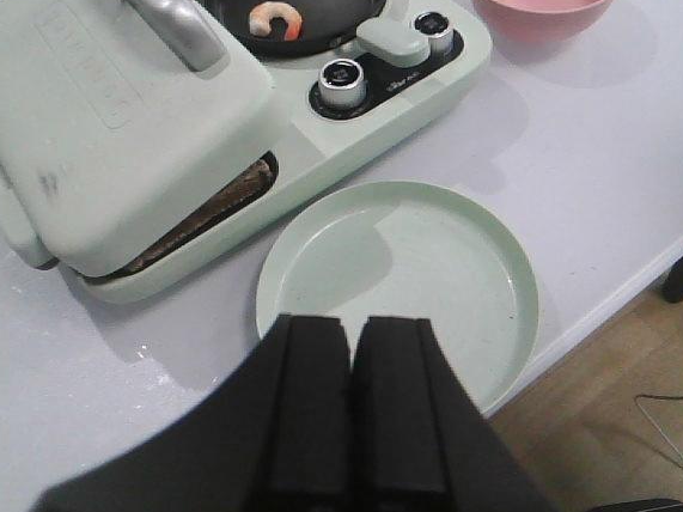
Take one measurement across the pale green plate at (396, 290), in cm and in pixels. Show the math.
Physical span ≈ 18.3 cm
Opposite edges: (279, 236), (538, 325)
Span in pixels = sqrt((538 - 279)^2 + (325 - 236)^2) = 274 px
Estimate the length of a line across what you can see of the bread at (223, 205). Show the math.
Physical span ≈ 11.5 cm
Opposite edges: (134, 273), (277, 164)
Span in pixels = sqrt((277 - 134)^2 + (273 - 164)^2) = 180 px
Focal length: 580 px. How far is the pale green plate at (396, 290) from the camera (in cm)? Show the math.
Distance from the camera = focal length * physical span / span in pixels = 580 * 18.3 / 274 = 38.7 cm
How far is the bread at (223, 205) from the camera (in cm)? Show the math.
Distance from the camera = focal length * physical span / span in pixels = 580 * 11.5 / 180 = 37.1 cm
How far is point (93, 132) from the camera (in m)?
0.353
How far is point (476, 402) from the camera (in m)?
0.353
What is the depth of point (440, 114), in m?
0.453
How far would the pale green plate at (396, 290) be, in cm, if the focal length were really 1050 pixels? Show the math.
Distance from the camera = focal length * physical span / span in pixels = 1050 * 18.3 / 274 = 70.1 cm
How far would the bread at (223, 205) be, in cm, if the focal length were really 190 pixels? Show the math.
Distance from the camera = focal length * physical span / span in pixels = 190 * 11.5 / 180 = 12.1 cm
